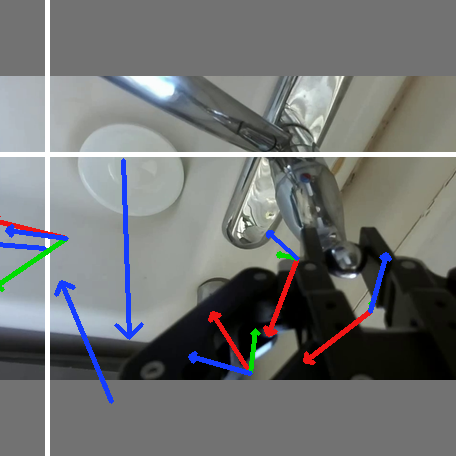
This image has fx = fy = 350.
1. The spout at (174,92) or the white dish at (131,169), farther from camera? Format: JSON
{"value": "white dish"}
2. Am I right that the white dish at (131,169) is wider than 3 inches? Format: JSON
{"value": true}
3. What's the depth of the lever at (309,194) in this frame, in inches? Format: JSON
{"value_in": 9.2}
